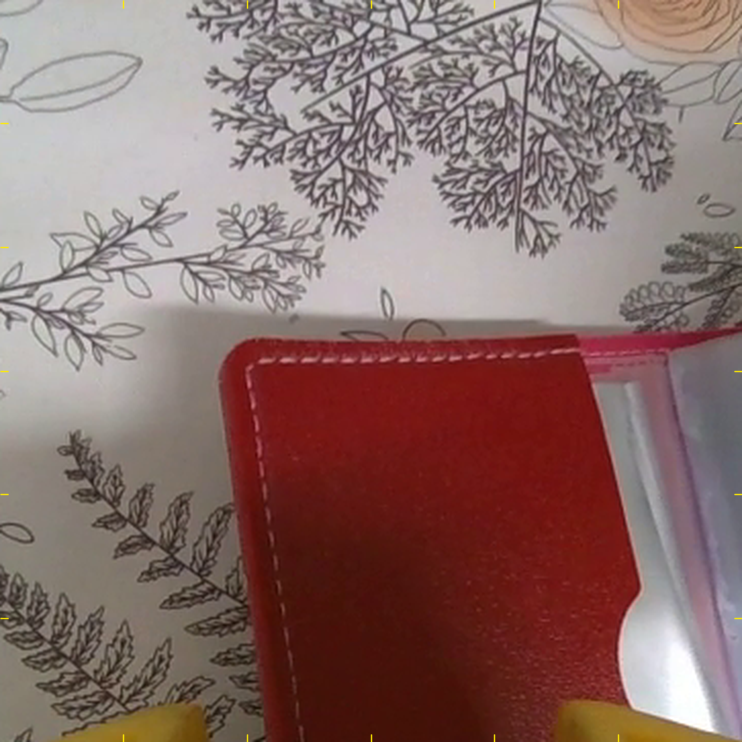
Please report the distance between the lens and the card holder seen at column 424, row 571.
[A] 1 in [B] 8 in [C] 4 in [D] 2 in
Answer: C
